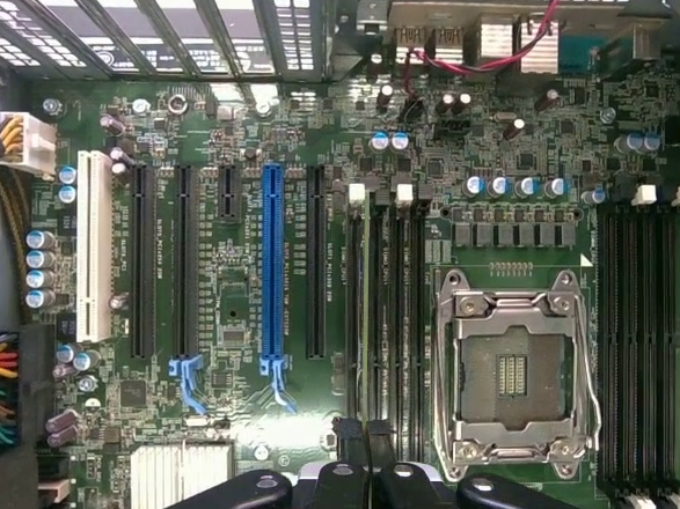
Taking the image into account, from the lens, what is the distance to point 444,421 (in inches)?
8.65

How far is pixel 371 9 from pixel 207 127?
93 millimetres

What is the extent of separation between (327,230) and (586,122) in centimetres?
14.2

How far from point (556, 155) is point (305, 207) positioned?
0.421ft

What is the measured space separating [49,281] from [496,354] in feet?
0.71

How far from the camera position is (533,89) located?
0.716ft

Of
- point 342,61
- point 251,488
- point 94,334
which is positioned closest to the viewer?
point 251,488

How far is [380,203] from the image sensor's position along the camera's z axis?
20.5 centimetres

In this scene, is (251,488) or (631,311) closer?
(251,488)

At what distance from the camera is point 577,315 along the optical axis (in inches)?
8.76

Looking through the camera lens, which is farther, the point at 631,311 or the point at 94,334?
the point at 631,311

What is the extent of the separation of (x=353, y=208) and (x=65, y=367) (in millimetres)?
152

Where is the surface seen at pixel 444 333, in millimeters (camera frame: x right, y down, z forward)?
(51, 39, 221)

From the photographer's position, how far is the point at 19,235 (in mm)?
212

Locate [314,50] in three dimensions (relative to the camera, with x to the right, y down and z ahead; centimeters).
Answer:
(-1.1, -8.6, 19.3)

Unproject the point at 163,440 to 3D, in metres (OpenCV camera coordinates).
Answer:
(-0.085, 0.090, 0.216)

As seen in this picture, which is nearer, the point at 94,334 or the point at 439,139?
the point at 94,334

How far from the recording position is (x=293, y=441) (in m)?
0.22

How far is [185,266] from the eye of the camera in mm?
213

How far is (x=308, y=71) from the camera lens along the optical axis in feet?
0.70

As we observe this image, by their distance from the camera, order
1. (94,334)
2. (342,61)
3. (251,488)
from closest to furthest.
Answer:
1. (251,488)
2. (94,334)
3. (342,61)

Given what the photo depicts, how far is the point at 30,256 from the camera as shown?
209 mm

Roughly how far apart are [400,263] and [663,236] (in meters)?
0.13
